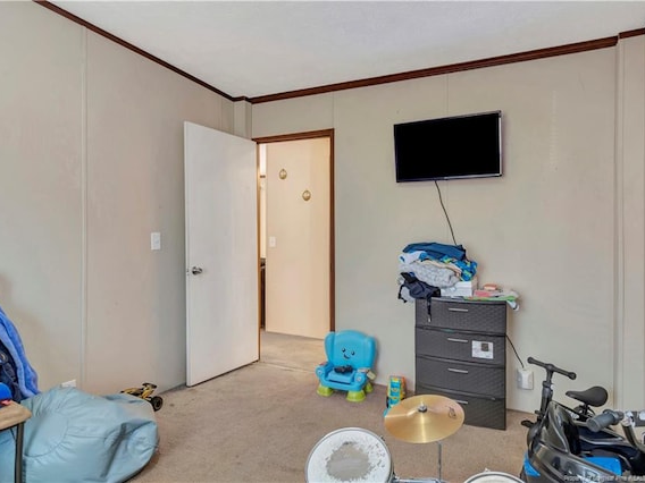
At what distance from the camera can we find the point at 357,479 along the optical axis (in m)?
1.32

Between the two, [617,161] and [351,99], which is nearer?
[617,161]

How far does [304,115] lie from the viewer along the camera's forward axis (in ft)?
12.2

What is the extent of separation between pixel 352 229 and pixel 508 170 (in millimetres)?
1291

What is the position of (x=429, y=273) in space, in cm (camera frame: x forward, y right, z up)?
(282, 74, -22)

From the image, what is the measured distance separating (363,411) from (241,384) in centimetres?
107

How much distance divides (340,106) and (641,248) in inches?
95.9

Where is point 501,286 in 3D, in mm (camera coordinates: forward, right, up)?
(3006, 1312, -329)

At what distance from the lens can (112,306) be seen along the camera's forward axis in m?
2.77

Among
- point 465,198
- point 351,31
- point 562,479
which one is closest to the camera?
point 562,479

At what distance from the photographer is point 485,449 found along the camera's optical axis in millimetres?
2373

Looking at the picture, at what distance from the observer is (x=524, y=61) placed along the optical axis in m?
2.92

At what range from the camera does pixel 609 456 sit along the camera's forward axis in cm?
143

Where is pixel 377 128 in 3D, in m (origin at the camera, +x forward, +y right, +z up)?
(3.41, 0.46, 0.94)

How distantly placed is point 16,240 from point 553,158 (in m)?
3.38

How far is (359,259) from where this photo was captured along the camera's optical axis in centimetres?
351

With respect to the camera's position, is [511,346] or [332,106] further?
[332,106]

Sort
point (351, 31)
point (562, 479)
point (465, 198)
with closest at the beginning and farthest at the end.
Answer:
point (562, 479) < point (351, 31) < point (465, 198)

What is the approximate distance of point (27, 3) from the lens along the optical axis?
2.26 m

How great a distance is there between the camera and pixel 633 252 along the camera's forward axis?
2.61 metres

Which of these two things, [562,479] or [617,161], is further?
[617,161]

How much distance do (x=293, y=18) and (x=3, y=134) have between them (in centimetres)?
171

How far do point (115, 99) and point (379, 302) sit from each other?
248 cm
